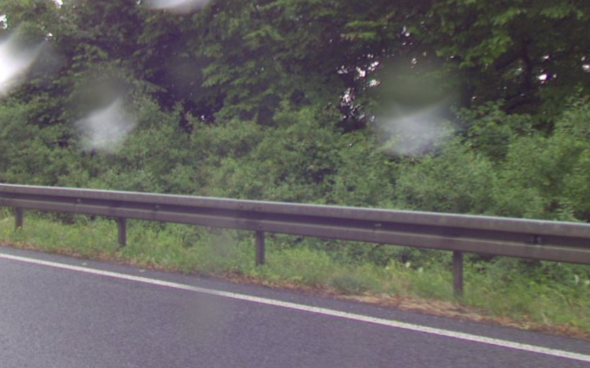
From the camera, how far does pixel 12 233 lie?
914 centimetres

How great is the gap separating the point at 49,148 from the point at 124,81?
185 cm

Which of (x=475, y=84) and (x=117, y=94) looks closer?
(x=475, y=84)

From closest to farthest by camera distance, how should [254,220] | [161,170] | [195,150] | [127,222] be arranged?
[254,220] < [127,222] < [161,170] < [195,150]

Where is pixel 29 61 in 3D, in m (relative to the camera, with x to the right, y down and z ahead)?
(-5.43, -2.42, 13.79)

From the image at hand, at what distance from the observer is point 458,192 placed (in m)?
8.36

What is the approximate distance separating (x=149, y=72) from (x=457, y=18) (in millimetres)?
5420

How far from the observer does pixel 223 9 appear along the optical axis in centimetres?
1261

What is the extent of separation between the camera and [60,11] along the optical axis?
1445 centimetres

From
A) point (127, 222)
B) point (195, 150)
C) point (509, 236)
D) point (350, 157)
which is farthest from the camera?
point (195, 150)

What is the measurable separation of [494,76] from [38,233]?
678cm

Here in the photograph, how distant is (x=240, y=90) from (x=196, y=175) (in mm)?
1539

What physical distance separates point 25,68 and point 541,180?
33.3 feet

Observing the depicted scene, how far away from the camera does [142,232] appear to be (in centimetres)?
938

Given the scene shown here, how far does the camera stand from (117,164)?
10951mm

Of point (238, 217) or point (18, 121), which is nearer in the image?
point (238, 217)

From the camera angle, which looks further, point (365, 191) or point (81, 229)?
point (81, 229)

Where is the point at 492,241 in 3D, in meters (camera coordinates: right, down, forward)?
(1.55, 0.44, 6.22)

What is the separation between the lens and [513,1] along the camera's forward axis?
1030cm

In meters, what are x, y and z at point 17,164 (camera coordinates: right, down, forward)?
(-5.23, -0.32, 12.80)

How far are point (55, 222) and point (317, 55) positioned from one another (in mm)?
5215

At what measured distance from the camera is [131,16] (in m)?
13.7

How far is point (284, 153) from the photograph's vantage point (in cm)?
1031
